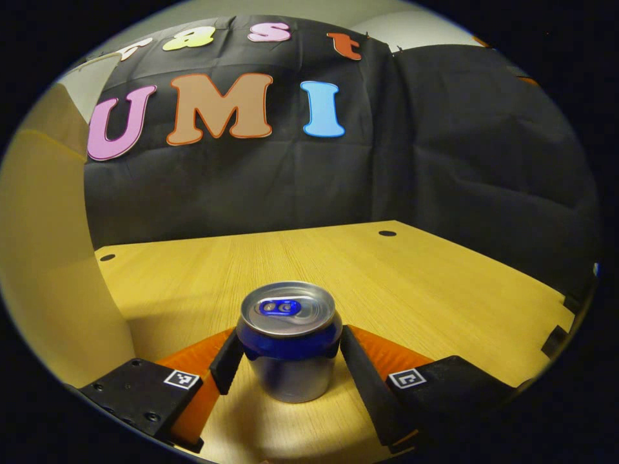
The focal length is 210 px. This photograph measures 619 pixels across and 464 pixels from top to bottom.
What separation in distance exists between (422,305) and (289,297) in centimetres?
20.7

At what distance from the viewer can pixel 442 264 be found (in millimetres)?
350

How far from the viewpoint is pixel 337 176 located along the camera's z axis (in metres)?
0.66

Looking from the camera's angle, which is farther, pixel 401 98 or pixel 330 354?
pixel 401 98

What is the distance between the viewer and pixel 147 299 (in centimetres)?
21.7

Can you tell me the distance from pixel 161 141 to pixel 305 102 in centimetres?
47.9

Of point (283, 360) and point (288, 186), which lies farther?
point (288, 186)

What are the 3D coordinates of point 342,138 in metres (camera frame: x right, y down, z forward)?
(0.117, -0.356, 0.619)

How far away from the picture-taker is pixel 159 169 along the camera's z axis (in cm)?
45.6

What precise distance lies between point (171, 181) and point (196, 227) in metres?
0.18

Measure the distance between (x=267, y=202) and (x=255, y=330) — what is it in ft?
1.84

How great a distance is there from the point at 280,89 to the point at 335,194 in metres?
0.46

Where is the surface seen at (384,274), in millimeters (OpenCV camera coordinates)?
(129, 81, 326)

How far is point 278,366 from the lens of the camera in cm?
9.3

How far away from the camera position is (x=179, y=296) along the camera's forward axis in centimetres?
24.1

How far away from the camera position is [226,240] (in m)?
0.50

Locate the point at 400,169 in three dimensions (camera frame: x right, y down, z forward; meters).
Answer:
(0.328, -0.252, 0.653)

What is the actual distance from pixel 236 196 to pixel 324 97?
0.49 meters

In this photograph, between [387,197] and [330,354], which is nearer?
[330,354]

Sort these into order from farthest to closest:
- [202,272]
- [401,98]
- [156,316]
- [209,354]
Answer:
[401,98] > [202,272] > [156,316] > [209,354]

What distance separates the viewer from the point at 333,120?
595 millimetres

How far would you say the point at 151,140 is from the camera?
0.41 meters

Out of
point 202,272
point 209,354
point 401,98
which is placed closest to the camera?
point 209,354
